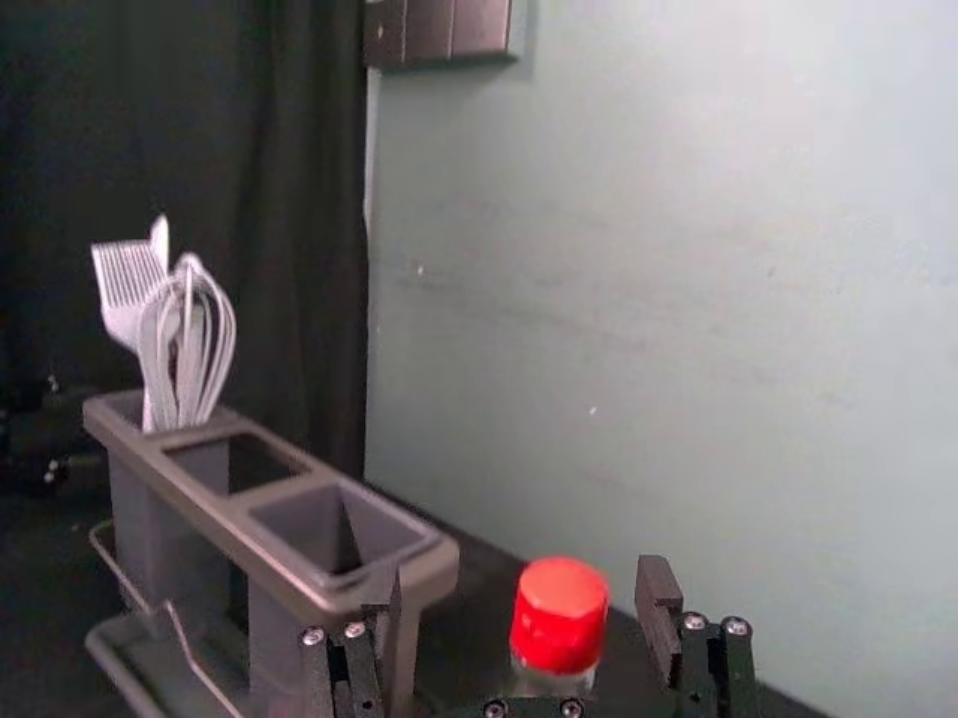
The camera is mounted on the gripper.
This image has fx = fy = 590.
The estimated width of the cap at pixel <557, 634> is 2.8 cm.
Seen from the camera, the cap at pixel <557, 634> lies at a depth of 18.1 cm.
